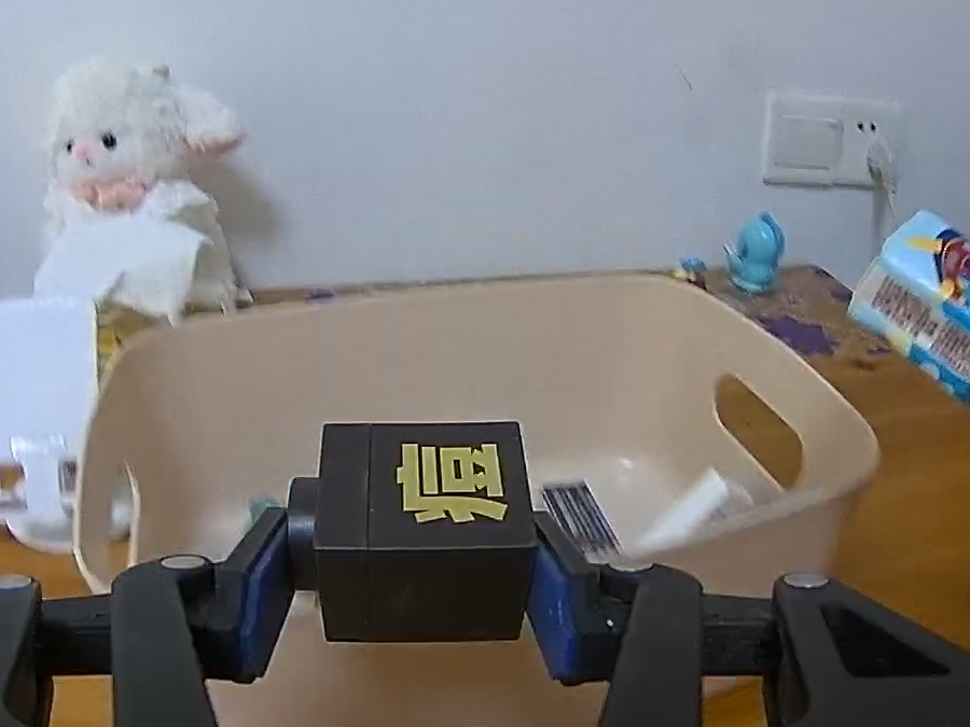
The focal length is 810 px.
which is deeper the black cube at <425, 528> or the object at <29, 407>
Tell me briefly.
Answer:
That's the object at <29, 407>.
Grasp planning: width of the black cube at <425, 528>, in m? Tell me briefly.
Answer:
Something like 0.04 m.
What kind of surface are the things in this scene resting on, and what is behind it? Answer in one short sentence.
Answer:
They are on a brown wooden-looking surface in front of a plain, pale wall.
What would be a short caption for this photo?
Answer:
Gripper holding a box over a bin
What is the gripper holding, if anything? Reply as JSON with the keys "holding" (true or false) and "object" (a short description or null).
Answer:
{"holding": true, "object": "small black box with a yellow character on it"}
